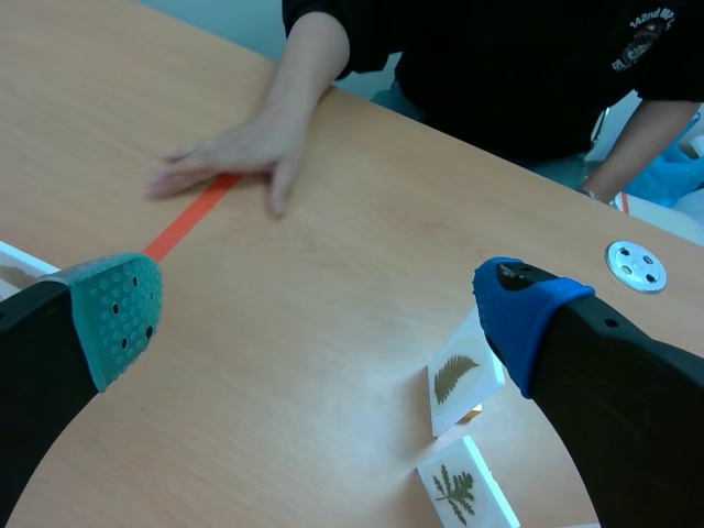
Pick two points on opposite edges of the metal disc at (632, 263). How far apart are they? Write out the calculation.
Actual span ≈ 7.6 cm
Edge pixels: (612, 243), (659, 290)
Span in pixels = √((659 − 612)² + (290 − 243)²) = 66 px
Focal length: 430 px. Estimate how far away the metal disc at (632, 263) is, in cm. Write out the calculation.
Depth = focal length × actual span / span in pixels = 430 × 7.6 / 66 = 49.5 cm
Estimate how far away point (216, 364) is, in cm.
35.4
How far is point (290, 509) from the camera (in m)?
0.303
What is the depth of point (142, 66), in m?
0.566
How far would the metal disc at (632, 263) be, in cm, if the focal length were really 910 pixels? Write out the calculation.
Depth = focal length × actual span / span in pixels = 910 × 7.6 / 66 = 104.8 cm
